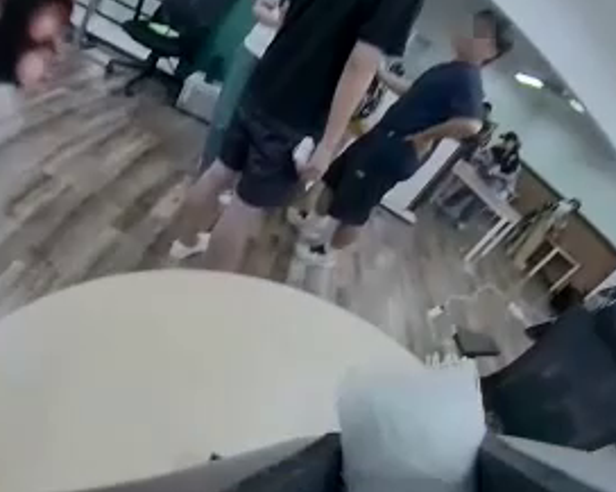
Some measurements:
depth of the spot at pixel (87, 255)
A) 158 cm
B) 112 cm
A)

depth of the spot at pixel (488, 53)
A) 18 cm
B) 147 cm
C) 73 cm
D) 36 cm
B)

depth of the spot at pixel (241, 132)
A) 59 cm
B) 13 cm
C) 28 cm
D) 128 cm
D)

depth of the spot at pixel (281, 354)
A) 278 cm
B) 129 cm
C) 60 cm
D) 599 cm
C)

depth of the spot at pixel (424, 257)
A) 162 cm
B) 340 cm
B)

depth of the spot at pixel (524, 372)
A) 103 cm
B) 22 cm
C) 48 cm
A)

From where this photo was taken, how far away is the spot at pixel (211, 30)?
A) 140 cm
B) 293 cm
B)

how far between the spot at pixel (241, 132) and the spot at pixel (281, 354)
A) 25 cm
B) 94 cm
C) 182 cm
D) 48 cm
B)

